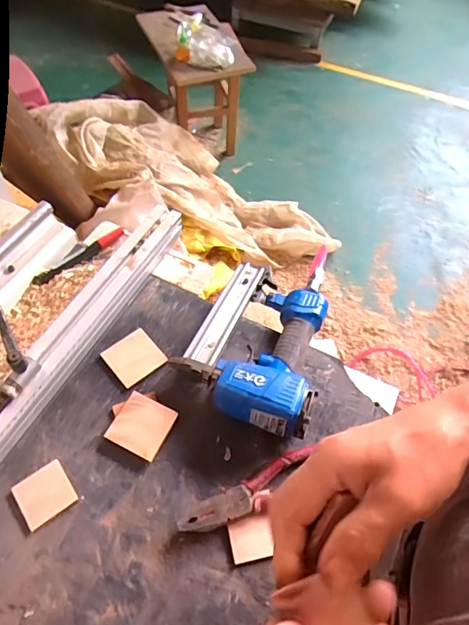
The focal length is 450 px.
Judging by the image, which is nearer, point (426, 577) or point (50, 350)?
point (426, 577)

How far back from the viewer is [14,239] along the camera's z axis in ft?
1.96

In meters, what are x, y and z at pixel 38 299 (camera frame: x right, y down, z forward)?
(-0.259, -0.017, 0.592)

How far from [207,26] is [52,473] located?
5.936 ft

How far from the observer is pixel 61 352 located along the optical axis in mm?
518

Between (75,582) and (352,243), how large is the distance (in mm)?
1611

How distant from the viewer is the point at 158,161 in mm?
1534

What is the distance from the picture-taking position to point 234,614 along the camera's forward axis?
41.8 centimetres

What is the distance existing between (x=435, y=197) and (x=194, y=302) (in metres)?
1.77

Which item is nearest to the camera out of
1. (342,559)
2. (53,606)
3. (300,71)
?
(342,559)

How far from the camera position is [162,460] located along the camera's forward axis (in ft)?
1.62

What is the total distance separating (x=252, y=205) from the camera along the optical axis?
5.742 feet

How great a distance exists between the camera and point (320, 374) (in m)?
0.56

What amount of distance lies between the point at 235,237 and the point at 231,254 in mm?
66

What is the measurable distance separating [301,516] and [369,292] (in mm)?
1507

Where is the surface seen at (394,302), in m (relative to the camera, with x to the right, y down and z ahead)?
(0.587, -0.035, 1.649)

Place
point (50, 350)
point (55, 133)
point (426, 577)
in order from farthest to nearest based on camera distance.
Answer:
point (55, 133) > point (50, 350) > point (426, 577)

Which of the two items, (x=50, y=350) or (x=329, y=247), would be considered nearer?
(x=50, y=350)

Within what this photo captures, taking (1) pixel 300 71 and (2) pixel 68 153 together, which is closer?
(2) pixel 68 153

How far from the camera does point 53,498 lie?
1.529ft

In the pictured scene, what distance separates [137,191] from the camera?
4.295 feet

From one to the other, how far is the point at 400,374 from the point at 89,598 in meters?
1.25

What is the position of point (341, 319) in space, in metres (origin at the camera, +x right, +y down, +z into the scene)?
(0.382, 0.024, 1.604)
